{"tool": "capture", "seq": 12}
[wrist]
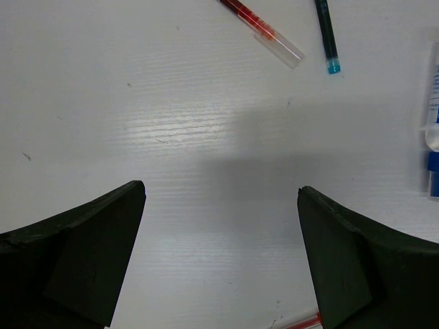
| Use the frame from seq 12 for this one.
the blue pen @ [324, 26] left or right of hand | right |
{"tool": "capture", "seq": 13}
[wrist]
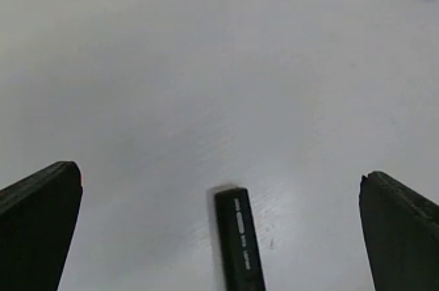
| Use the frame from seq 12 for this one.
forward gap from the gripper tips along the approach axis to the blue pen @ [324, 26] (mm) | 149 |
